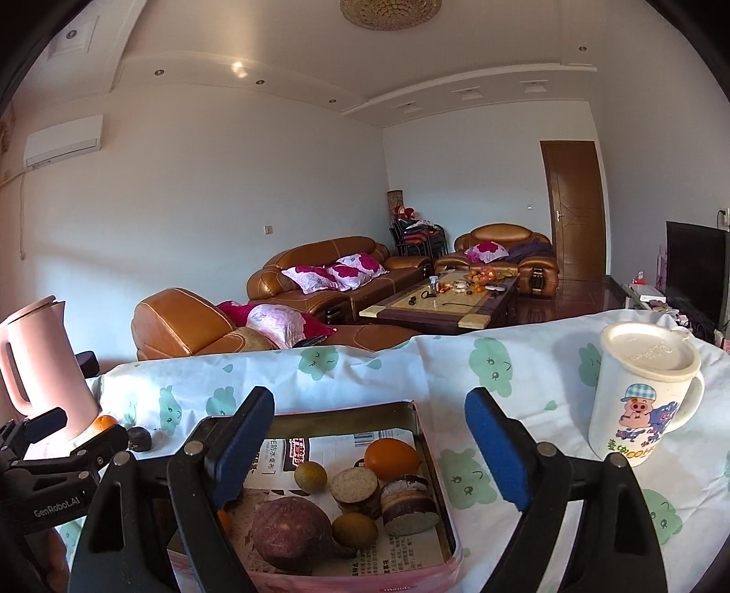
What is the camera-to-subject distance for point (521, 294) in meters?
2.889

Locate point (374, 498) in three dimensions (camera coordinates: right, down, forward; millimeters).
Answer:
(4, 118, 151)

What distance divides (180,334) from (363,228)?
334.8cm

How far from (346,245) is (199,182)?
188.4cm

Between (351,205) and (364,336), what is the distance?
282.8cm

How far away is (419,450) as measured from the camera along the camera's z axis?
0.207 metres

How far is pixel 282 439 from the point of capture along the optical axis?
0.237 meters

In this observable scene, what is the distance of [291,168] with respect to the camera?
288.8 centimetres

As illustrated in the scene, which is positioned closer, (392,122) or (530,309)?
(530,309)

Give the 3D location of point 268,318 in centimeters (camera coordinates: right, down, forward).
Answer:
(-49.4, 2.3, 132.0)

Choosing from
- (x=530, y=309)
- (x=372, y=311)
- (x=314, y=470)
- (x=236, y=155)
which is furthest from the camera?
(x=530, y=309)

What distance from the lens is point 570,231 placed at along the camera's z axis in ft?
10.410

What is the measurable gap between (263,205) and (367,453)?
2.981m

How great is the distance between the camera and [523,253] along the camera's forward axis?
118.87 inches

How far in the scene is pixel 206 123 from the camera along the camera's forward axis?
6.388 feet

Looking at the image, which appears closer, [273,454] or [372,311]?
[273,454]

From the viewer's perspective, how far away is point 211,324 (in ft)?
3.621

